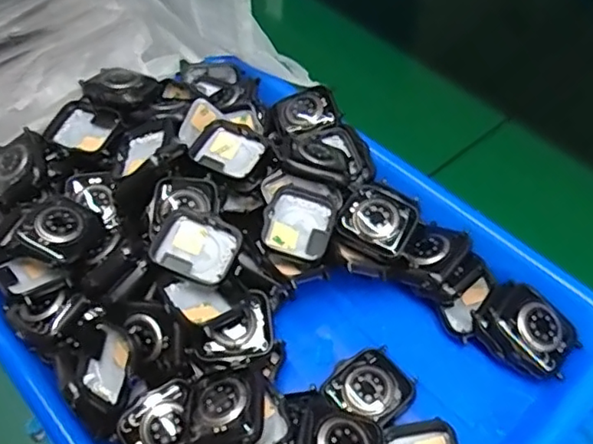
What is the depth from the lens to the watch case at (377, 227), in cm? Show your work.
Edge pixels: (344, 203), (409, 239)
Physical size across the line of sight ≈ 4.2 cm
Apparent size = √((409 - 344)² + (239 - 203)²) = 74 px
Focal length ≈ 610 px
Distance = focal length × physical size / apparent size = 610 × 4.2 / 74 = 34.6 cm
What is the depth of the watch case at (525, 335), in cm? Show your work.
Edge pixels: (475, 311), (560, 374)
Physical size across the line of sight ≈ 5.5 cm
Apparent size = √((560 - 475)² + (374 - 311)²) = 106 px
Distance = focal length × physical size / apparent size = 610 × 5.5 / 106 = 31.7 cm
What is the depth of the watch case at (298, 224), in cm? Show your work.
Edge pixels: (307, 190), (286, 258)
Physical size across the line of sight ≈ 4.0 cm
Apparent size = √((307 - 286)² + (258 - 190)²) = 71 px
Distance = focal length × physical size / apparent size = 610 × 4.0 / 71 = 34.4 cm
